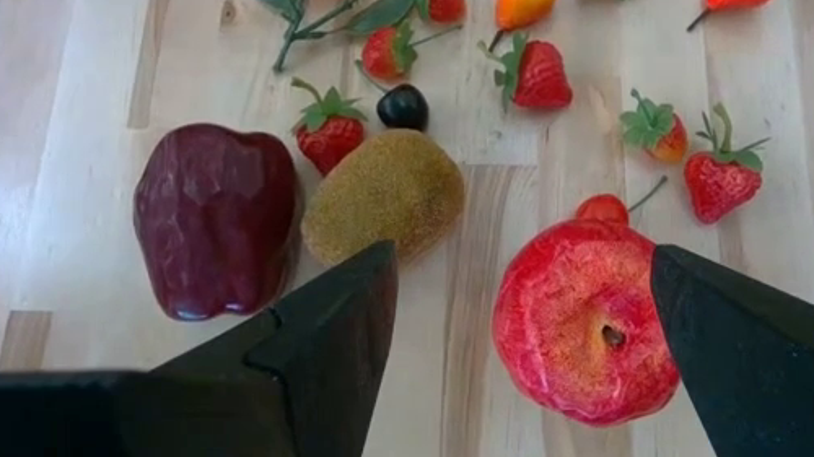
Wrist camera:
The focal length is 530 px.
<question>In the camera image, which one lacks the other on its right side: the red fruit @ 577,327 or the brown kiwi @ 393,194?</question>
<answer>The red fruit.</answer>
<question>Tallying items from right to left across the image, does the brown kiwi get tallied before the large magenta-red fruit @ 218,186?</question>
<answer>Yes.</answer>
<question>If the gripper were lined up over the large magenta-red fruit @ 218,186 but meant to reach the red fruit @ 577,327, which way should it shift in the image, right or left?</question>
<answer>Right.</answer>
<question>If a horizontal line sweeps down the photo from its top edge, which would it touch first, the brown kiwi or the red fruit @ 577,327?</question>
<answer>The brown kiwi.</answer>
